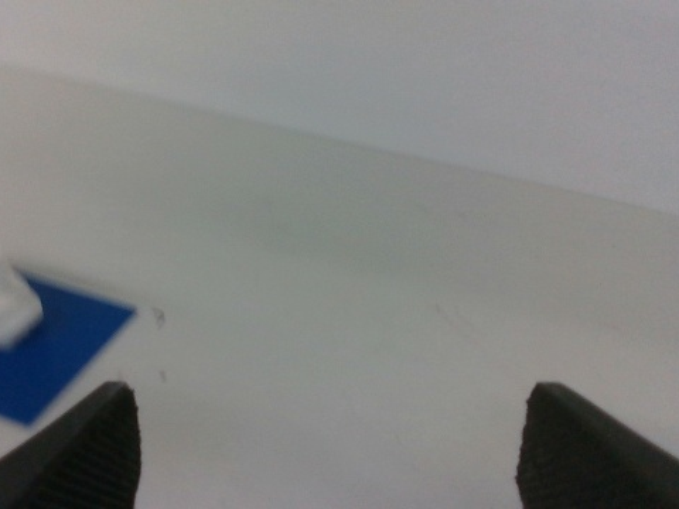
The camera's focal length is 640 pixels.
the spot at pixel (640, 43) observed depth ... 53 centimeters
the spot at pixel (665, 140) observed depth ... 57 centimeters
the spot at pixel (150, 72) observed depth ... 63 centimeters
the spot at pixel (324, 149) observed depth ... 61 centimeters
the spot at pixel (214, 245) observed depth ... 45 centimeters
